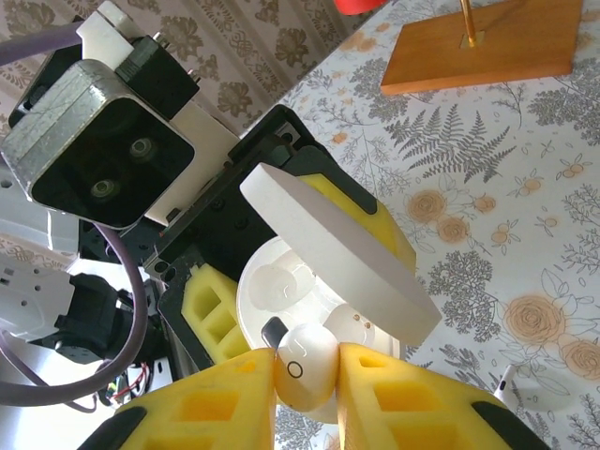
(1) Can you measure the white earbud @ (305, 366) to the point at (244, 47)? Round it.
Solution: ~66 cm
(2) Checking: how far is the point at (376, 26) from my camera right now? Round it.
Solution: ~59 cm
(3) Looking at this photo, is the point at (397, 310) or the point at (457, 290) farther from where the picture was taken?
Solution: the point at (457, 290)
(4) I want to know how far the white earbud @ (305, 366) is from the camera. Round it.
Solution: ~8 cm
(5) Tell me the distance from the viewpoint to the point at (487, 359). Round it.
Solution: ~29 cm
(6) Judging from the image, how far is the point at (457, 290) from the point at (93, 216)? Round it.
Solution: ~31 cm
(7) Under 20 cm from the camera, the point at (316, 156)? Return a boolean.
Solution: true
